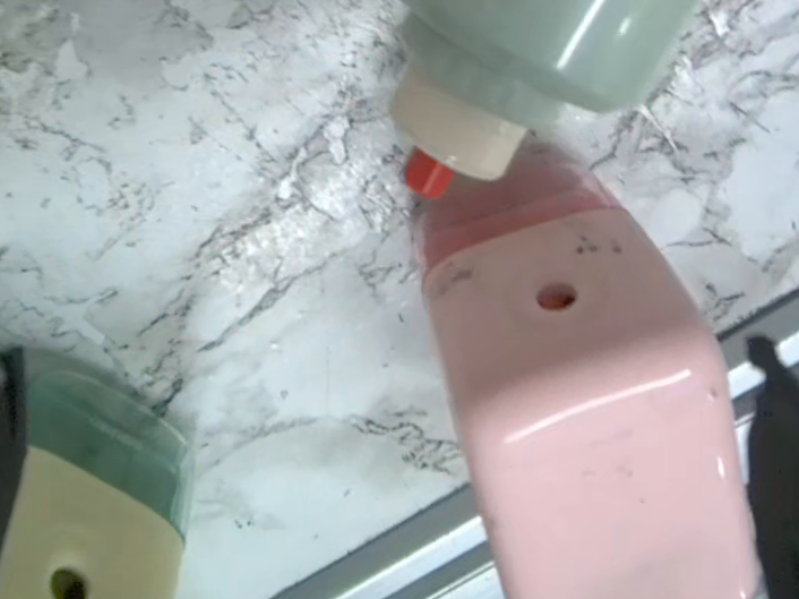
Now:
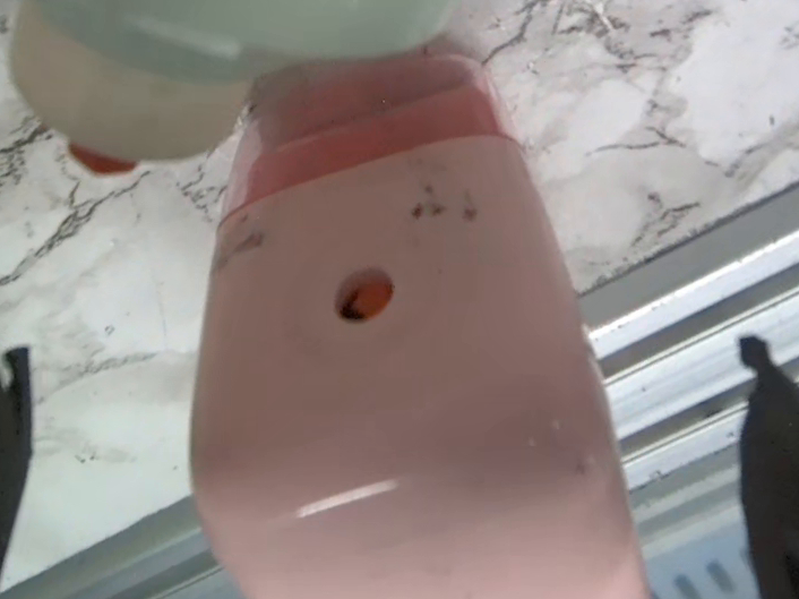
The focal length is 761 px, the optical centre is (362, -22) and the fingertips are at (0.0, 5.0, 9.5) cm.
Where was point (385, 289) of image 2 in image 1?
[569, 293]
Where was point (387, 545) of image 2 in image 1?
[590, 449]
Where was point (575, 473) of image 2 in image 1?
[709, 400]
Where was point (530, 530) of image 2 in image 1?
[680, 439]
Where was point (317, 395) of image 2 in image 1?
[535, 353]
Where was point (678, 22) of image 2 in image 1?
[723, 146]
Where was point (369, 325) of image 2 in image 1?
[564, 312]
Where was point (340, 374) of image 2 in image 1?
[549, 340]
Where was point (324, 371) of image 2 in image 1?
[538, 339]
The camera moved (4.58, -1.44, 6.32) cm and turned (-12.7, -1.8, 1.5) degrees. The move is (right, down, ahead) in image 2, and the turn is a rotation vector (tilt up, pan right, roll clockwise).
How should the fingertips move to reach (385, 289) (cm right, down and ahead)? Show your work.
Match in image 1: (569, 293)
Lens distortion: small
Without the rotation = (569, 293) rotated by (12.7, 1.8, -1.5) degrees = (587, 106)
Parallax in x = 587 − 385 = 202 px
Pixels from centre = 587 − 362 = 225 px
Depth = (focal length × move right − pixels from centre × move ahead) ÷ parallax = (761 × 4.58 − 225 × 6.32) ÷ 202 = (3485.38 − 1422) ÷ 202 = 2063.38 ÷ 202 = 10.2 cm
Right of the camera ≈ 0.3 cm
Down from the camera ≈ 3.9 cm
From the fingertips = (right, down, depth) − fingertips = (0.3, 3.9, 10.2) − (0.0, 5.0, 9.5) = (0.3, -1.1, 0.7) cm
Between the fingers? maybe
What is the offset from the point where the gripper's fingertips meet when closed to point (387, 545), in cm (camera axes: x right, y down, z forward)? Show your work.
Match in image 1: (590, 449)
Lens distortion: small
Without the rotation = (590, 449) rotated by (12.7, 1.8, -1.5) degrees = (601, 238)
Parallax in y = 238 − 545 = -307 px
Pixels from centre = 238 − (-22) = 260 px
Depth = (focal length × move down − pixels from centre × move ahead) ÷ parallax = (761 × (-1.44) − 260 × 6.32) ÷ (-307) = (-1095.84 − 1643.2) ÷ (-307) = -2739.04 ÷ (-307) = 8.9 cm
Right of the camera ≈ 0.3 cm
Down from the camera ≈ 6.2 cm
From the fingertips = (right, down, depth) − fingertips = (0.3, 6.2, 8.9) − (0.0, 5.0, 9.5) = (0.3, 1.2, -0.6) cm
Between the fingers? yes
